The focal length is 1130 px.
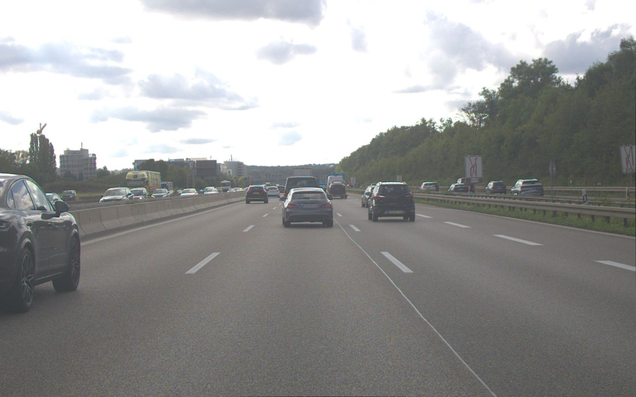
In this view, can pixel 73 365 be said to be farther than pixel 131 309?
No

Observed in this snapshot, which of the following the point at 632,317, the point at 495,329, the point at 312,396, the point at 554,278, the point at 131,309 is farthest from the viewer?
the point at 554,278

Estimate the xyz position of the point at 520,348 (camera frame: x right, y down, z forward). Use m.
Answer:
(1.83, 1.37, 10.13)

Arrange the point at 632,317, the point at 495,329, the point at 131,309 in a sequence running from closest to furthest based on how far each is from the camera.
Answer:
the point at 495,329 → the point at 632,317 → the point at 131,309

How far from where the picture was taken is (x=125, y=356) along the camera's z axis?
9.79 metres

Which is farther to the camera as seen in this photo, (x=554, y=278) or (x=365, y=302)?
(x=554, y=278)

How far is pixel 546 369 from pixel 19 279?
20.8 feet

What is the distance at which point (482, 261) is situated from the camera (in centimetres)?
2090

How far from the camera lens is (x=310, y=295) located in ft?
48.5

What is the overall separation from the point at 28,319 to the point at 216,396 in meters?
5.28

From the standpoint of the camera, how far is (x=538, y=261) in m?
20.6

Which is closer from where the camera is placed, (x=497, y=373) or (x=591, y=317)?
(x=497, y=373)

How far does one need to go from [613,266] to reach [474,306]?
6663 millimetres

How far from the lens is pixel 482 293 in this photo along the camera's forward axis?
15.0 m

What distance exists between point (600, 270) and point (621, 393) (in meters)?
10.9

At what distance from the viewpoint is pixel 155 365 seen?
9306mm

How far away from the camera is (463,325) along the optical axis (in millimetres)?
11797

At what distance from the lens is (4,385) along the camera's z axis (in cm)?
859

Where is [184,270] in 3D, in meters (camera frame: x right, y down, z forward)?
(-2.22, 1.28, 19.23)

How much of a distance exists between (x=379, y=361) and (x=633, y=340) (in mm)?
2752

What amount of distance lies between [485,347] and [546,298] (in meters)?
4.49

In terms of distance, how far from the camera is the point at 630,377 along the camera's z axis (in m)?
8.66

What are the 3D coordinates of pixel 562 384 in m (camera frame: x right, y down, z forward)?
(1.85, 1.41, 8.48)
